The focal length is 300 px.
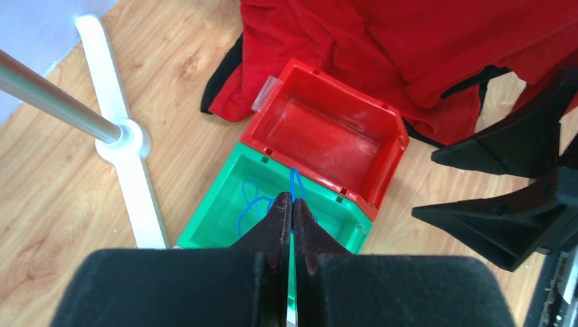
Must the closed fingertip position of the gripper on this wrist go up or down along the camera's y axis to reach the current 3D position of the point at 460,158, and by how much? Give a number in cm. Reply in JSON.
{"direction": "up", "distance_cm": 2.6}

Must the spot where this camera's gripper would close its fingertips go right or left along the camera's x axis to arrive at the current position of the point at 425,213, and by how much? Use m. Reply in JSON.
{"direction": "right", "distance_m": 0.108}

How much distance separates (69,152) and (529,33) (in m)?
0.51

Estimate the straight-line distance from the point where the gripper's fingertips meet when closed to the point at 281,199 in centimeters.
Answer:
1.3

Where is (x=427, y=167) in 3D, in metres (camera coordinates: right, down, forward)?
(0.185, 0.002, 0.409)

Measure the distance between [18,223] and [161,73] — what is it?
0.25 metres

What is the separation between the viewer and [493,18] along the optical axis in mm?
265

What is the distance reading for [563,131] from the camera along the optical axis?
0.44 metres

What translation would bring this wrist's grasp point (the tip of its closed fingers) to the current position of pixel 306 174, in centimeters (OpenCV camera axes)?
(1.3, -1.1, 16.2)

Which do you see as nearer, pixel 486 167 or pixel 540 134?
pixel 540 134

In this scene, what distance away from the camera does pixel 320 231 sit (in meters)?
0.10

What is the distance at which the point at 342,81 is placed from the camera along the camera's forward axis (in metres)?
0.42

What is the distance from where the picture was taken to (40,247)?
345 mm

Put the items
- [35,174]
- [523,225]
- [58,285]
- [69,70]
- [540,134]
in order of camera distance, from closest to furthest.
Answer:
[523,225], [540,134], [58,285], [35,174], [69,70]

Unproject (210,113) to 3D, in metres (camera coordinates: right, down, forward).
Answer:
(-0.111, -0.071, 0.392)

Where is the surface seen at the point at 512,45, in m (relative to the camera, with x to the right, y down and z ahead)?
(0.195, -0.108, 0.260)

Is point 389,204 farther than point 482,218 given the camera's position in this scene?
Yes

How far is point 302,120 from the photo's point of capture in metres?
0.41

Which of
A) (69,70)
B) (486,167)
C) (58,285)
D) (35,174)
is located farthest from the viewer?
(69,70)

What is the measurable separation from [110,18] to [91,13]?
0.93 inches

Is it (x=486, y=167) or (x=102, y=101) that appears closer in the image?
(x=486, y=167)

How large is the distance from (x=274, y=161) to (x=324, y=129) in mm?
122

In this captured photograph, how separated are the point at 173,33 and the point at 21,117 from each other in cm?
22.5

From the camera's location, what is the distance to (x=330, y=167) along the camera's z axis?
395mm

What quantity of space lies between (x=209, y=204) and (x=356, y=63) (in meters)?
0.27

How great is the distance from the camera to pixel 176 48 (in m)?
0.42

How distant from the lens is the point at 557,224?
0.15m
